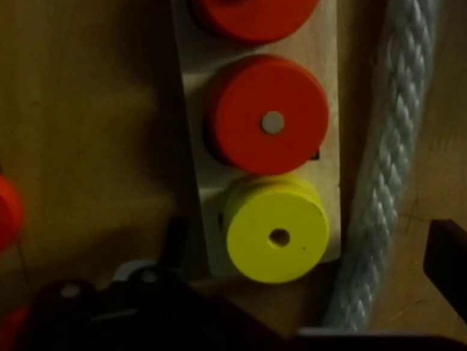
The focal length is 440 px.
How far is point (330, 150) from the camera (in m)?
0.16
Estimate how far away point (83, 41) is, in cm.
15.4
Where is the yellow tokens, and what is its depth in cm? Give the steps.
Pixel: (277, 259)
Endpoints: (221, 234), (328, 224)
Size in pixels = sqrt((328 - 221)^2 + (234 - 224)^2) = 107 px
Real size: about 3.7 cm
Distance from the camera = focal length * real size / size in pixels = 440 * 3.7 / 107 = 15.2 cm
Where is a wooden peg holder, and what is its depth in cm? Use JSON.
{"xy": [330, 179], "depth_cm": 16.6}
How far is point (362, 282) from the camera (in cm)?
18.2
